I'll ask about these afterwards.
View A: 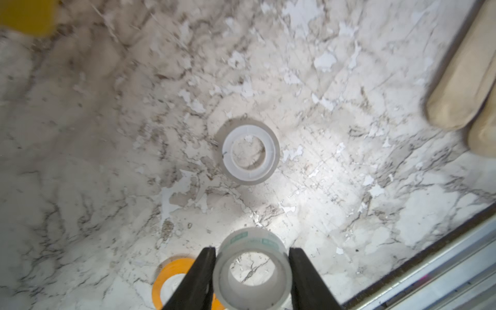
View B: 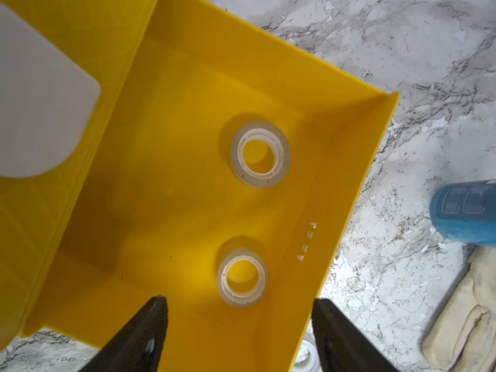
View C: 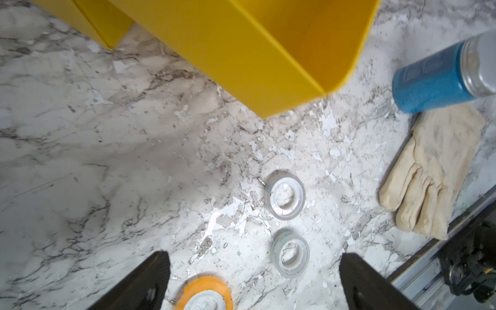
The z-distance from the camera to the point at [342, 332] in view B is 7 cm.
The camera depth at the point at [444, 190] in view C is 27 cm.
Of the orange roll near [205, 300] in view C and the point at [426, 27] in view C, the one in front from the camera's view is the orange roll near [205, 300] in view C.
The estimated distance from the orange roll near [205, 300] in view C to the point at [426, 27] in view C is 47 cm.
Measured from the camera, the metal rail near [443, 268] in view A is 16 cm away.
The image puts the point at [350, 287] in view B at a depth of 25 cm.
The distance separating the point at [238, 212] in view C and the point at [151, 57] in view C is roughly 16 cm.
